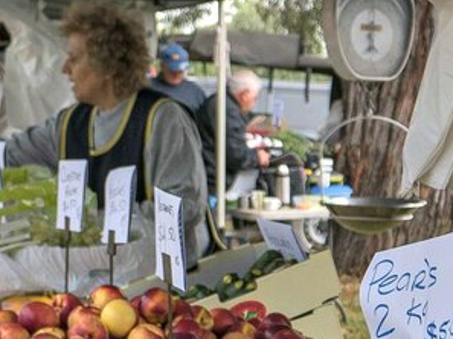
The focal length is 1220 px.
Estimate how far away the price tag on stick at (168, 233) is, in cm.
307.0
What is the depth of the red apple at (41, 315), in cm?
313.7
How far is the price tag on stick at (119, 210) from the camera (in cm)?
366.8
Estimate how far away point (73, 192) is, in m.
4.04
